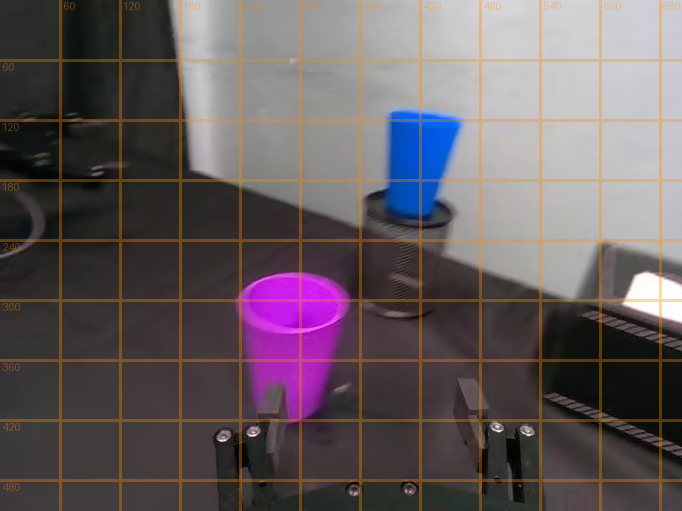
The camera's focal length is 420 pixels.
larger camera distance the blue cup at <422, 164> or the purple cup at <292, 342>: the blue cup
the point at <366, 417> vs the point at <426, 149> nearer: the point at <366, 417>
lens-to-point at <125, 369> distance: 297 mm
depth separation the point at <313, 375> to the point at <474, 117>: 479 mm
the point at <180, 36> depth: 1014 mm
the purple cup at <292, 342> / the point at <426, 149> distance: 198 mm
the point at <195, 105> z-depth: 1068 mm
